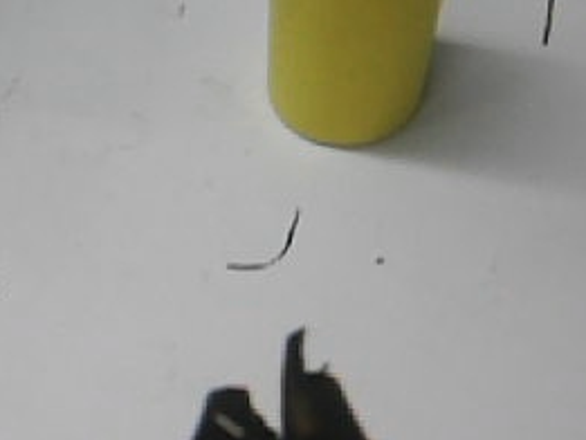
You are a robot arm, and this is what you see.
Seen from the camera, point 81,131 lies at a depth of 43.0 cm.
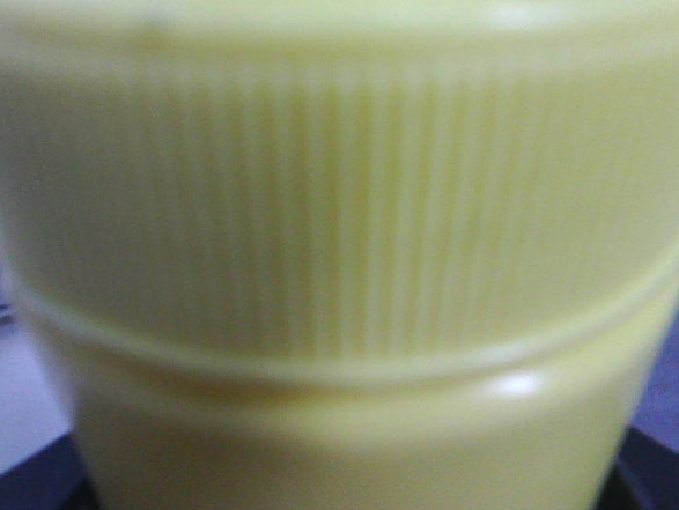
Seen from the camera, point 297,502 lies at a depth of 7.4 cm.
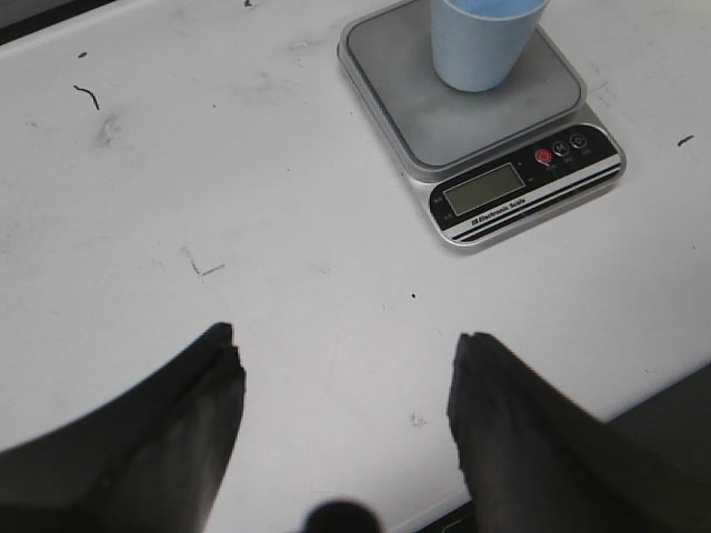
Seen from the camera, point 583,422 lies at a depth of 8.2 cm.
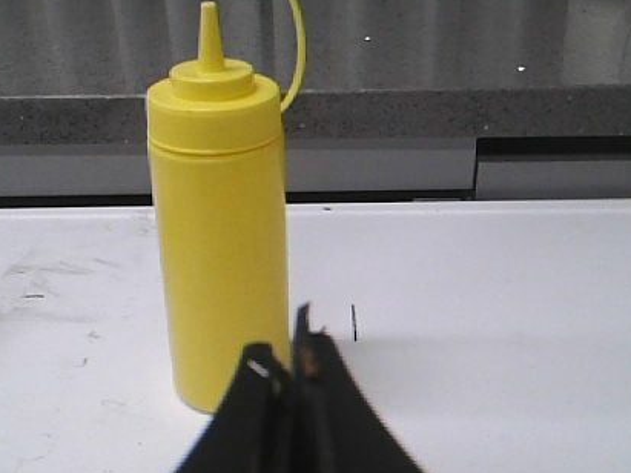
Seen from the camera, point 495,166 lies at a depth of 59.8 cm.
